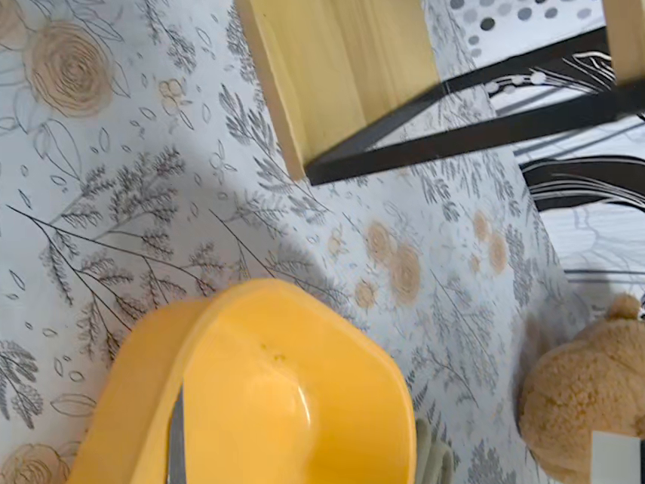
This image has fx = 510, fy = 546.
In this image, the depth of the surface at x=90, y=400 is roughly 20.4 cm.
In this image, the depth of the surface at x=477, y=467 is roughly 48.2 cm.
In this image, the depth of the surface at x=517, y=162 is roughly 59.9 cm.
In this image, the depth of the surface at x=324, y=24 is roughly 32.8 cm.
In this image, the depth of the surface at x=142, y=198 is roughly 23.0 cm.
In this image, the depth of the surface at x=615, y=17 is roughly 20.2 cm.
